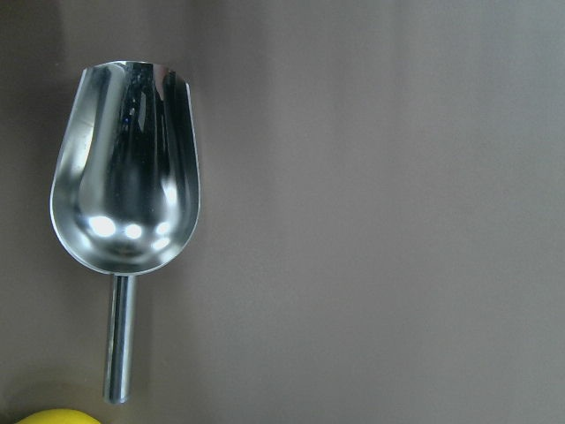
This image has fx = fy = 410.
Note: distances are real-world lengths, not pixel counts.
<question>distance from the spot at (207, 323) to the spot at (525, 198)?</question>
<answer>around 0.289 m</answer>
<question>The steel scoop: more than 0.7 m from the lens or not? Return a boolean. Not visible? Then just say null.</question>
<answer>false</answer>
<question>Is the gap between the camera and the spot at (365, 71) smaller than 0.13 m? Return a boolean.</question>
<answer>false</answer>
